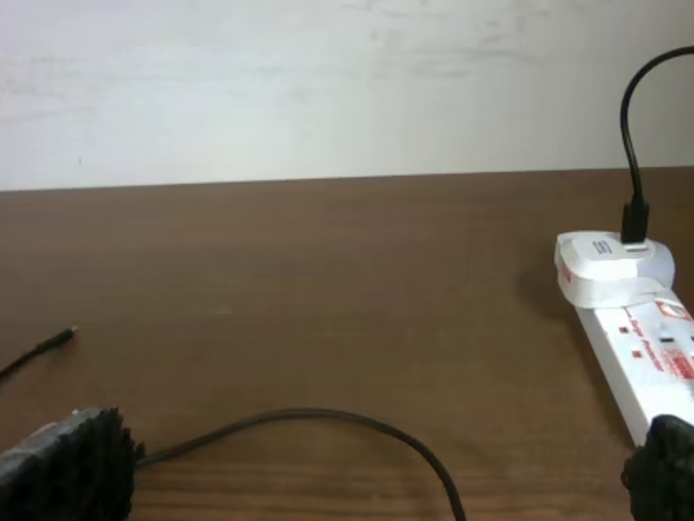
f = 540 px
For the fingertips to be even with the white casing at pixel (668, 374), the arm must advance 17.4 cm.
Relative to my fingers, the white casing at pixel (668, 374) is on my right.
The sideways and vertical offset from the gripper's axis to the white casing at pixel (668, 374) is 15.7 cm to the right and 12.4 cm down.
